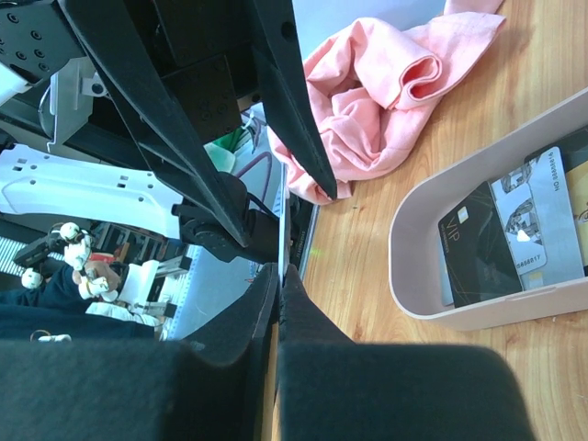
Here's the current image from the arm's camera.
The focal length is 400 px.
Tell me how far into the scene the surface at (226, 290) sits, measured from the camera. Use cm. Leave out the unit.
65.9
Tell me how far into the scene the surface at (186, 47) sits, measured from the camera. Use cm. Leave out the unit.
17.6
Tell me how far into the scene the surface at (528, 304) sits, measured from the camera. Use cm. Leave out the unit.
19.9
Tell me how far into the scene the surface at (542, 63) sits, measured from the camera. Use cm. Leave out the unit.
28.5
Tell me how far into the scene the surface at (555, 243) sits, measured from the camera. Use cm. Leave out the unit.
20.5
Tell me how far into the scene the surface at (420, 66) sits, measured from the camera. Use cm. Leave out the unit.
34.3
How far from the surface at (528, 304) is the surface at (293, 176)? Use cm. Leave out the unit.
28.3
